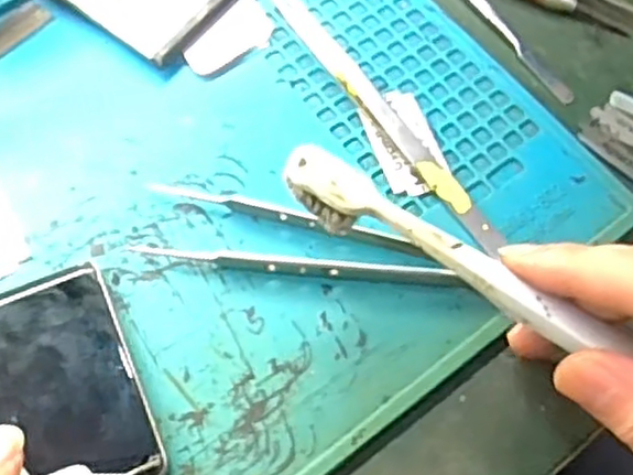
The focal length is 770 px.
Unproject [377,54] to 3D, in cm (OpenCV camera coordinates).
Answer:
(2.3, -6.9, 29.2)

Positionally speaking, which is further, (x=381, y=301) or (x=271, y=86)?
(x=271, y=86)

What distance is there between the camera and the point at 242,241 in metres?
0.26

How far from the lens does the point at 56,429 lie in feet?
0.74

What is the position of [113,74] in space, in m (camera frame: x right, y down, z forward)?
(-0.074, -0.060, 0.283)

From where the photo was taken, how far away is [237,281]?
0.827 feet

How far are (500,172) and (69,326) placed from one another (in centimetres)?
15.4

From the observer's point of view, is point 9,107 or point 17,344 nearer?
point 17,344

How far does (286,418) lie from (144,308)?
58mm

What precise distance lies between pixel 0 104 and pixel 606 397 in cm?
22.3

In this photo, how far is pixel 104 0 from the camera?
28.7 cm

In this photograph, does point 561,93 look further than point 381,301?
Yes

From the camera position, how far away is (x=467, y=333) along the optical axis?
245 mm

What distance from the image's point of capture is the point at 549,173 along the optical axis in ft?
0.89

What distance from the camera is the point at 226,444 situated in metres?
0.23

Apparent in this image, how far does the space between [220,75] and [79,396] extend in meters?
0.12

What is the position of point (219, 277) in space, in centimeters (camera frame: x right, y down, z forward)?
(-3.2, 1.3, 25.2)

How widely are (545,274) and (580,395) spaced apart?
0.03 metres

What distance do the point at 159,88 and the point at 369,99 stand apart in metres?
0.08

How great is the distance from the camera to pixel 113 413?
8.95 inches

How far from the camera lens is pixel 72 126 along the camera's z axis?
274 mm
